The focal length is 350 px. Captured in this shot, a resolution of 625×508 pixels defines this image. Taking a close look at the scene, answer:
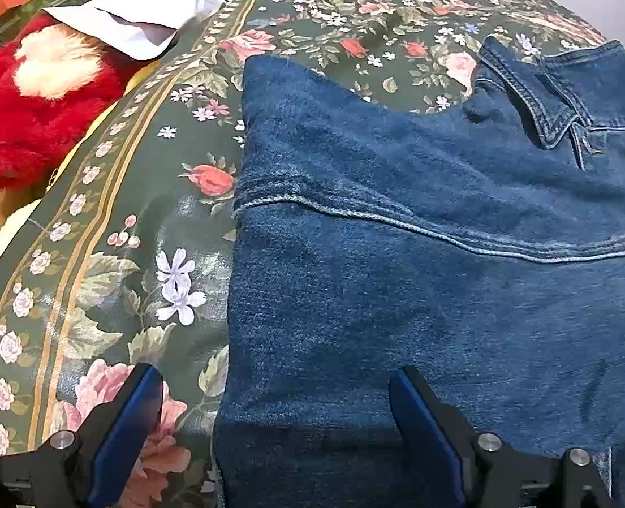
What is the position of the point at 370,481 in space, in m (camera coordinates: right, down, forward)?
(0.019, 0.067, 0.087)

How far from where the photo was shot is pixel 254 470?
0.267 ft

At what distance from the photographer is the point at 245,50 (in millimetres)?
236

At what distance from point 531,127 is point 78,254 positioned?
282mm

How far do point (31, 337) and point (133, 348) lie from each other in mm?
43

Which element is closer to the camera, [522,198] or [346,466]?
[346,466]

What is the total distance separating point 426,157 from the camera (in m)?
0.166

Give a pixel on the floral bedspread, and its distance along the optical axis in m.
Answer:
(140, 266), 0.117 m

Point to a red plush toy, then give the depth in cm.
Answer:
(33,107), 23.4 cm

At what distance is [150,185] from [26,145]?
22.1cm

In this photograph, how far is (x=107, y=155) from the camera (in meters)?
0.152

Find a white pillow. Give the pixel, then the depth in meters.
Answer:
(163,5), 0.328 meters

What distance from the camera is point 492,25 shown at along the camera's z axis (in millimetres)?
272

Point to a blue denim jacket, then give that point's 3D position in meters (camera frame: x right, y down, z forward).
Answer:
(445, 266), at (0.055, 0.004, 0.135)

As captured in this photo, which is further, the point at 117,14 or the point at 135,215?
the point at 117,14

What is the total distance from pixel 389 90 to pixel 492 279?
176 millimetres

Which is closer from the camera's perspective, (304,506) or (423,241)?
(304,506)

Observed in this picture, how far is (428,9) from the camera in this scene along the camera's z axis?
31.4 cm

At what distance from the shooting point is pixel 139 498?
8.1cm

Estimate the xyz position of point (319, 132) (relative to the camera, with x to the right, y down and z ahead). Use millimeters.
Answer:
(3, -50, 138)

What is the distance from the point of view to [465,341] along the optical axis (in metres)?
0.125
